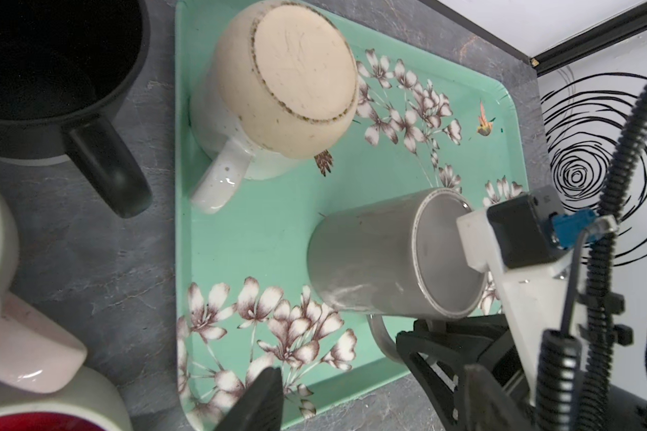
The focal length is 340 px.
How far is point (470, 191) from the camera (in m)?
0.43
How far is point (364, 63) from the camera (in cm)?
35.4
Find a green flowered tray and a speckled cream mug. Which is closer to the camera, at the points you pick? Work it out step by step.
Green flowered tray: pixel (421, 139), depth ≈ 38.7 cm
Speckled cream mug: pixel (274, 99), depth ≈ 17.8 cm
Comparison: 17.8 < 38.7
Answer: speckled cream mug
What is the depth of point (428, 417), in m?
0.33
